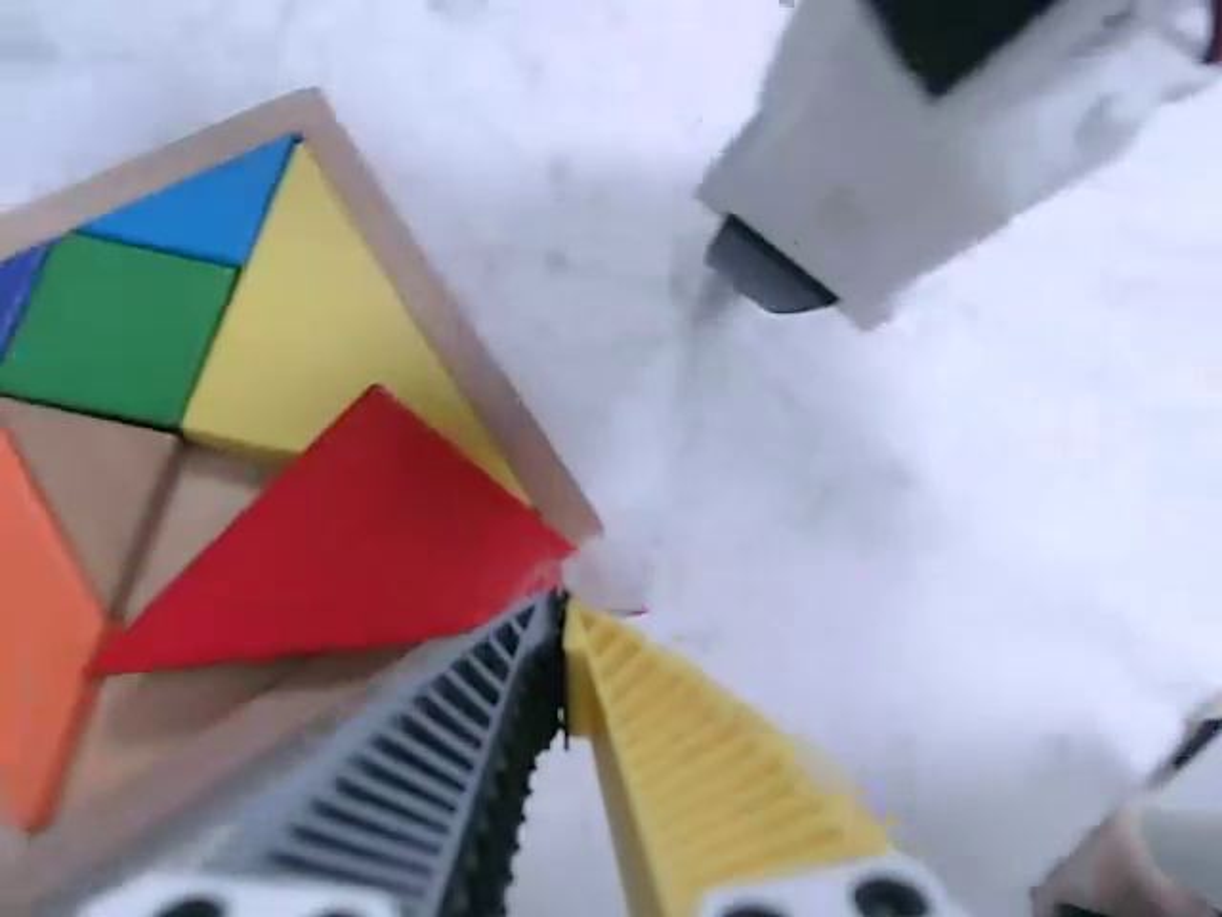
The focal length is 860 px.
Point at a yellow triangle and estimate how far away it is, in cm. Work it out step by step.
Position in the image: (316, 325)
Edges: (210, 444), (409, 319)
Size in pixels = sqrt((409 - 210)^2 + (444 - 319)^2) = 235 px
True size ≈ 4.7 cm
Distance = focal length * true size / size in pixels = 860 * 4.7 / 235 = 17.2 cm
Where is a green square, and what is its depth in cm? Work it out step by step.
Position in the image: (111, 339)
Edges: (28, 311), (205, 351)
Size in pixels = sqrt((205 - 28)^2 + (351 - 311)^2) = 181 px
True size ≈ 3.5 cm
Distance = focal length * true size / size in pixels = 860 * 3.5 / 181 = 16.6 cm
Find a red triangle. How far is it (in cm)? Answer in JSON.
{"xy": [384, 543], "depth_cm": 16.2}
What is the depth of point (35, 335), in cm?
16.9
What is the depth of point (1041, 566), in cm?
19.6
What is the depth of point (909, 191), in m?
0.115
